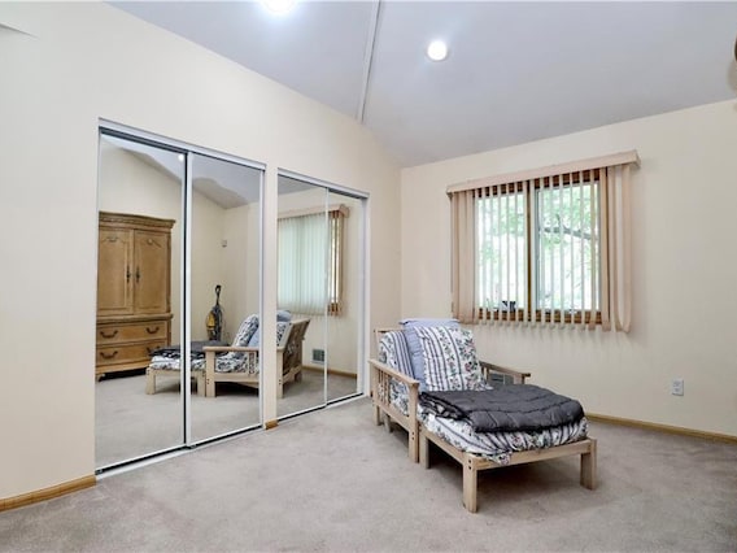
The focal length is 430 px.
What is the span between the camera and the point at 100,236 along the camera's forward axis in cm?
245

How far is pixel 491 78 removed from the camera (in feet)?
11.3

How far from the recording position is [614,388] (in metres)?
3.64

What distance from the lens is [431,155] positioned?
15.0 ft

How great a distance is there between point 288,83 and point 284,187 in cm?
83

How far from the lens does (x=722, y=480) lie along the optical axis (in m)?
2.54

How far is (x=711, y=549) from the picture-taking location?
6.14 ft

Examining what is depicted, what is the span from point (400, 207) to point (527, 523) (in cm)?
350

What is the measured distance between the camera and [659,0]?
2649 mm

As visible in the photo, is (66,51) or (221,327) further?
(221,327)

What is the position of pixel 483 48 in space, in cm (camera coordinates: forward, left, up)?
(317, -83, 166)

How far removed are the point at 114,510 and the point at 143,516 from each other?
166 mm

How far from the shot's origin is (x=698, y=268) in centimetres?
332

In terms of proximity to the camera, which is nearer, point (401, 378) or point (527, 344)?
point (401, 378)

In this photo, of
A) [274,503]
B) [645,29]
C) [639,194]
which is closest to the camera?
[274,503]

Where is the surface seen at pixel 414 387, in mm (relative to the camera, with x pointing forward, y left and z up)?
(2713, -287, -699)

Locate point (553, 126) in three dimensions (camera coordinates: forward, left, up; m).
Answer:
(3.81, -1.61, 1.31)

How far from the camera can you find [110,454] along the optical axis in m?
2.48

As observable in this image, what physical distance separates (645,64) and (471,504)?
311cm

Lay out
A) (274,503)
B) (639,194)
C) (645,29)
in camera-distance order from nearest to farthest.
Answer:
(274,503), (645,29), (639,194)

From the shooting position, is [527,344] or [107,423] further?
[527,344]

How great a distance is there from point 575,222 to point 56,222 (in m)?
3.80

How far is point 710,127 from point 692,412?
2129mm
